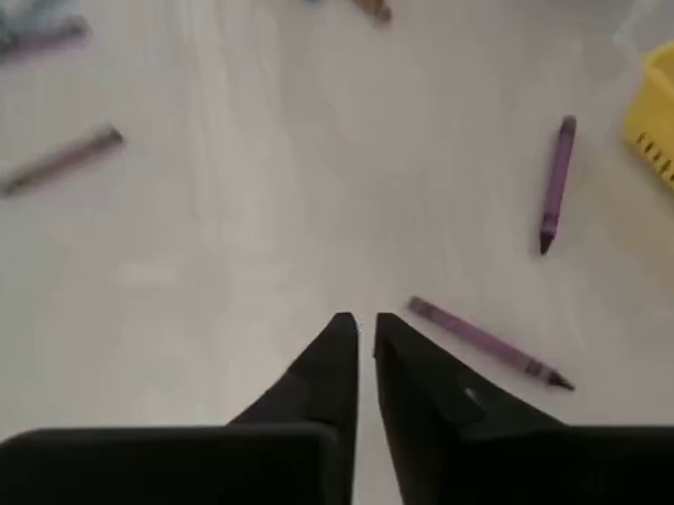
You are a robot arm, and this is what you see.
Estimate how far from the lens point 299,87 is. roughly 32.0 centimetres
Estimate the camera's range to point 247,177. roughly 29.4 centimetres
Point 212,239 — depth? roughly 27.8 centimetres
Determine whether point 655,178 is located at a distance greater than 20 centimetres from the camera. yes
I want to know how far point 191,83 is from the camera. roughly 33.0 centimetres
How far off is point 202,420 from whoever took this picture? roughly 23.6 centimetres
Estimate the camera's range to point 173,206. roughly 28.9 centimetres
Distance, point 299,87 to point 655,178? roughly 23.1 centimetres
